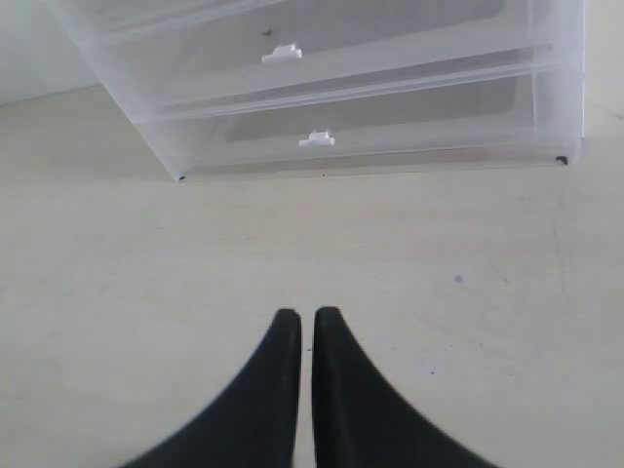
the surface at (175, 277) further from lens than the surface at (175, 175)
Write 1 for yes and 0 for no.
0

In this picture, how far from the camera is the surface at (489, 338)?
25.1 centimeters

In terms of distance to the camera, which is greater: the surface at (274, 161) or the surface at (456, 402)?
the surface at (274, 161)

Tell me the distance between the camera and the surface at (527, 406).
22.2 centimeters

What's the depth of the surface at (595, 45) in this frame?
38.7 centimeters

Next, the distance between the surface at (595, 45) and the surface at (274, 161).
28.0 centimeters

